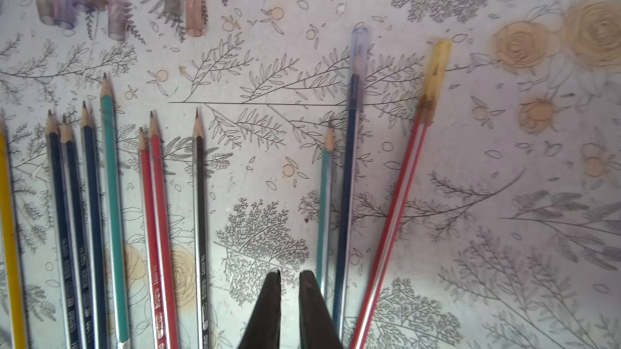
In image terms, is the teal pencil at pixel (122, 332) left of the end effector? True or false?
True.

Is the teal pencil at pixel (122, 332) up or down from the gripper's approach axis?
Down.

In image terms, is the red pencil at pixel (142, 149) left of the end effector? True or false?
True.

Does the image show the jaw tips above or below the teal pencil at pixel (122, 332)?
Above.

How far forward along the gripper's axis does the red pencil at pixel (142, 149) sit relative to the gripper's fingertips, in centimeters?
About 8cm.

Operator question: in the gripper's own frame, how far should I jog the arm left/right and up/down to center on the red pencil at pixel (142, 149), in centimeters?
Left: 10cm, up: 2cm.

